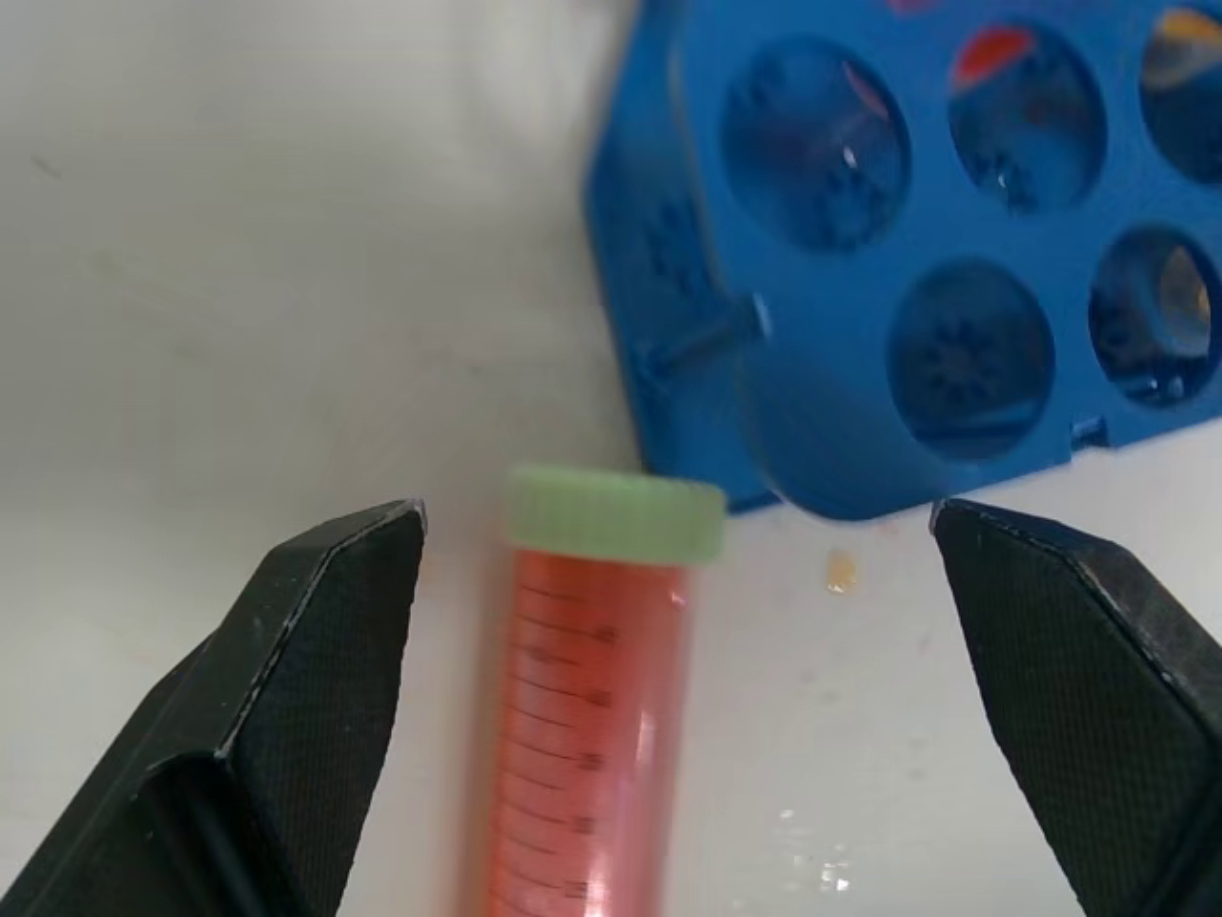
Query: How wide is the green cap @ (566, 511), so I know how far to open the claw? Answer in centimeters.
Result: 1.3 cm
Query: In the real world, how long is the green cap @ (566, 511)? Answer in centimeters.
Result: 3.5 cm
